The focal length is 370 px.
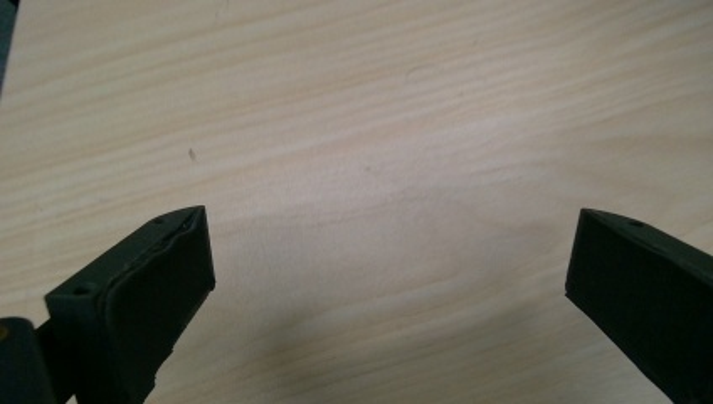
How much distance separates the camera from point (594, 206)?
0.115 meters

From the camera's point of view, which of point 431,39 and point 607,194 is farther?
point 431,39

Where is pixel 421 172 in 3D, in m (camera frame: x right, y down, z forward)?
(0.023, -0.010, 0.128)

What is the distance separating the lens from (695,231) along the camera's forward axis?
0.109 m

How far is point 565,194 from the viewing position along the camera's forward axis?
0.118 metres

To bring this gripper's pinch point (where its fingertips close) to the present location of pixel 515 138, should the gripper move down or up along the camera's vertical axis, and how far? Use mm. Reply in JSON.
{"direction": "up", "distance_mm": 30}

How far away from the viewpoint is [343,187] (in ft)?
0.424

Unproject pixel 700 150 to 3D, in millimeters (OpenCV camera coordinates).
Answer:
(112, -17, 118)

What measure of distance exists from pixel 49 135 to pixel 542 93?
8.02 inches

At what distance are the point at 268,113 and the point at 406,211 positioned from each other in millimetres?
69

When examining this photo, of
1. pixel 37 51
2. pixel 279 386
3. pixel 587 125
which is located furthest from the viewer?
pixel 37 51

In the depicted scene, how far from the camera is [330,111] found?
143 millimetres

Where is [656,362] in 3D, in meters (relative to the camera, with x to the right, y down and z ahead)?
(0.052, 0.028, 0.063)

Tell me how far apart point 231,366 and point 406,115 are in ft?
0.340

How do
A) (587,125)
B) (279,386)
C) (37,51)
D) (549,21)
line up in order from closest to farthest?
(279,386), (587,125), (549,21), (37,51)

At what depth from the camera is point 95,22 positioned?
185mm

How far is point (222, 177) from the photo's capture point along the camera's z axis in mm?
137

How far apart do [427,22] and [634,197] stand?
10.3 cm

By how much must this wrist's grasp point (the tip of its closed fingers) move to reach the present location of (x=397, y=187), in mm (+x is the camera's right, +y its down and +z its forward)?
(5, -13, 13)

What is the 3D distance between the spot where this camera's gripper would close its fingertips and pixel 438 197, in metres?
0.022

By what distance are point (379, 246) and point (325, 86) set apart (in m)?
0.071

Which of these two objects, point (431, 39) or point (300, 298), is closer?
point (300, 298)

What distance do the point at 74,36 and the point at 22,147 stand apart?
0.065 metres

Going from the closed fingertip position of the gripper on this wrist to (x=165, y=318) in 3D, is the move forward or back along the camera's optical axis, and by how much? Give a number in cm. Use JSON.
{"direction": "back", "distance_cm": 4.5}

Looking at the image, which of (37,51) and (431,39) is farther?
(37,51)

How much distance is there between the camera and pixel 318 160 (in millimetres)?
135

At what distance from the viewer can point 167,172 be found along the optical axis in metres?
0.142
